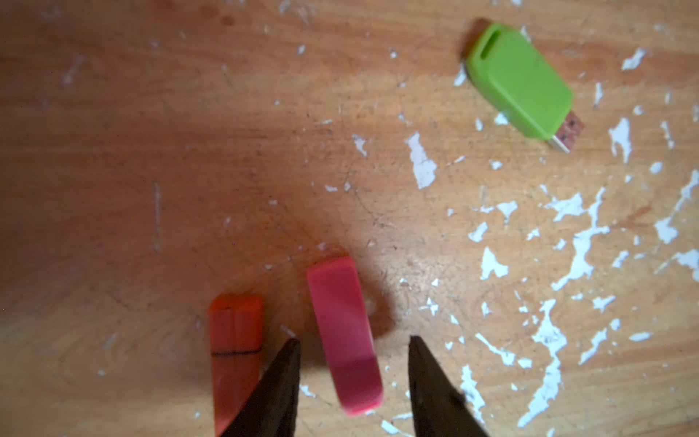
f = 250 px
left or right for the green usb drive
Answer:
right
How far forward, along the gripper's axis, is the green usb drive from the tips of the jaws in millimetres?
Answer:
34mm
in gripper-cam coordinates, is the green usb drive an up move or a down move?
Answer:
up
